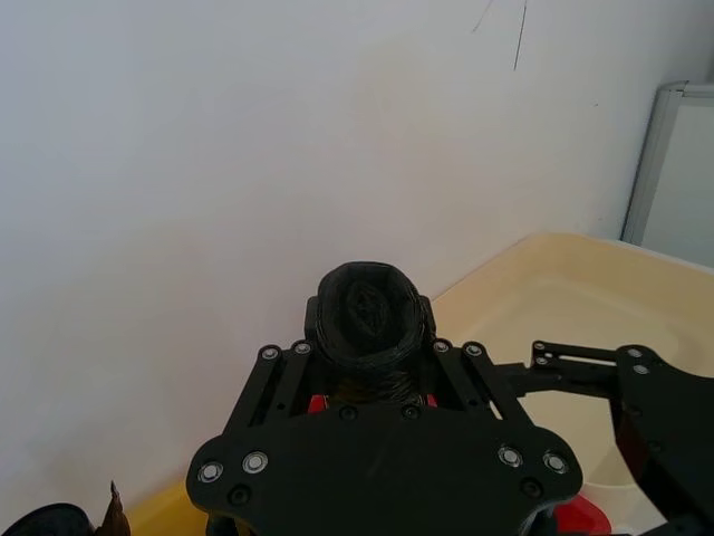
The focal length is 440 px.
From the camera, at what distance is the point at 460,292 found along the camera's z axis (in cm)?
50.7

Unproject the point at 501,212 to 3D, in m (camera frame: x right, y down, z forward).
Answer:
(0.172, -0.059, 0.531)

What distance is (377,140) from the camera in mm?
371

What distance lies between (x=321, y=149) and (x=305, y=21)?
0.287 feet

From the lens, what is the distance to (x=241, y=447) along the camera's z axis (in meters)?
0.106

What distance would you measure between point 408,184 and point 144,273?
0.240 m

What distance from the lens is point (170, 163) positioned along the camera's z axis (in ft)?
0.890

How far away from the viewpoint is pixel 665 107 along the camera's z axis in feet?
2.340

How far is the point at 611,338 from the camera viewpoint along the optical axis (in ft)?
1.653

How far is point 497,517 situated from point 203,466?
0.066m

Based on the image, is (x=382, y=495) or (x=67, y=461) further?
(x=67, y=461)

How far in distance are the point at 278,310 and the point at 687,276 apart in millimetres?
450

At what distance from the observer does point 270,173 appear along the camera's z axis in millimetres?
318

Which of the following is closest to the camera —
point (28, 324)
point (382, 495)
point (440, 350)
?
point (382, 495)

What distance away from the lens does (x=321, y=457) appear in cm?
10.2

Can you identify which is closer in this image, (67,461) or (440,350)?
(440,350)

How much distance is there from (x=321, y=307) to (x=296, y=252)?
200 mm

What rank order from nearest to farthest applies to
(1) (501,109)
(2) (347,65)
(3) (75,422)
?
1. (3) (75,422)
2. (2) (347,65)
3. (1) (501,109)

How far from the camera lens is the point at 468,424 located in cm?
10.9

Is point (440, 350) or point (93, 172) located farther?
point (93, 172)

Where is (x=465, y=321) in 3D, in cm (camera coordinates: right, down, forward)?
(12.7, 7.1, 52.4)

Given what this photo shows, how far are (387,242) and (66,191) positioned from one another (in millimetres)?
262

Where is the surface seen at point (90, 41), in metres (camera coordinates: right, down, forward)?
(-0.139, -0.113, 0.225)
